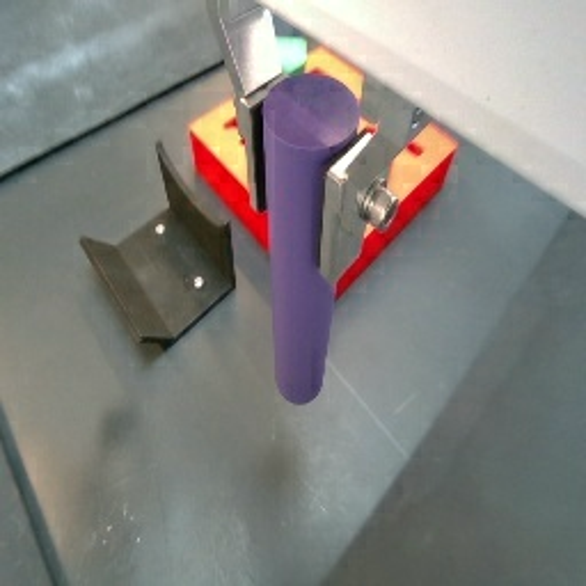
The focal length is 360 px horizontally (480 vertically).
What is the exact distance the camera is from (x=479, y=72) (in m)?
0.060

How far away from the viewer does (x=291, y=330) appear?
0.588 feet

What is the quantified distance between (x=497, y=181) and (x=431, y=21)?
0.488 metres

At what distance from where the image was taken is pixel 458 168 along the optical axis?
1.582 feet

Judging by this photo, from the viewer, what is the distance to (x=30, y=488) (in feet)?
0.936

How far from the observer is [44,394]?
0.321m

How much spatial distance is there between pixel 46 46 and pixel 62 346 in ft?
1.046

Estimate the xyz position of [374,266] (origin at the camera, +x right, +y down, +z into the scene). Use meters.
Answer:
(0.098, -0.022, 0.400)

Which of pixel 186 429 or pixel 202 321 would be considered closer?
pixel 186 429

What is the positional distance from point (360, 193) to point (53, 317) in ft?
1.175

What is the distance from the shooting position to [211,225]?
0.341 meters

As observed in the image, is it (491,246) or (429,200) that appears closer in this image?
(491,246)

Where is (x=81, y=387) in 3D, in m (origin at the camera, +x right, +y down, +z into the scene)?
(-0.188, 0.066, 0.325)

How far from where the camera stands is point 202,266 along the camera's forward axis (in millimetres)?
384

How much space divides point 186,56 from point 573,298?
548mm

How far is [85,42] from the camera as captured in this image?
0.481 m

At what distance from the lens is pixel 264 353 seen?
34.7 cm

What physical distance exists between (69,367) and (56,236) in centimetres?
13.7

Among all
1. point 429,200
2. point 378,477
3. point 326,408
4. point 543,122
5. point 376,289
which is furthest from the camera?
point 429,200

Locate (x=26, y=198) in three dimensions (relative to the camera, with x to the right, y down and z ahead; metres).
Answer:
(-0.316, -0.087, 0.430)

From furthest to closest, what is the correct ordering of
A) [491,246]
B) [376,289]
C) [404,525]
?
[491,246] > [376,289] > [404,525]

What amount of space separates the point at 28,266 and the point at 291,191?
0.383 m

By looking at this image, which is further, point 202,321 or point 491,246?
point 491,246
